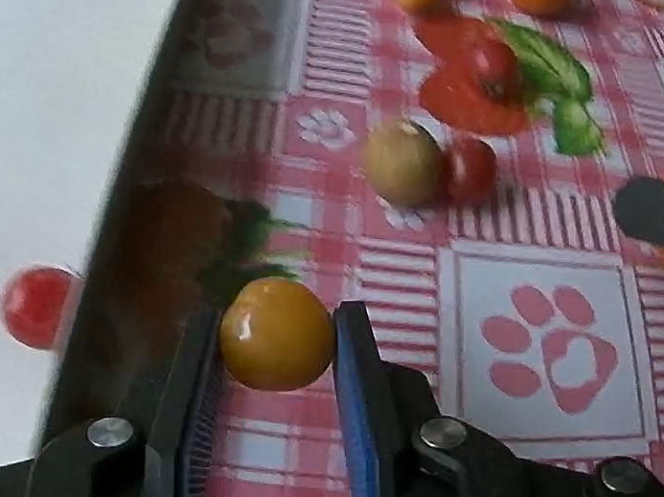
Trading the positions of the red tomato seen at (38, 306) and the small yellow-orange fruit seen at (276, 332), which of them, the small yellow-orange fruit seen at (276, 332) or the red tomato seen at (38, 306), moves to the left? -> the small yellow-orange fruit
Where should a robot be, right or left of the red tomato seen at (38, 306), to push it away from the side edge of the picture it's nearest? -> left
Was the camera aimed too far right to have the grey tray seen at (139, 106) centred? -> yes
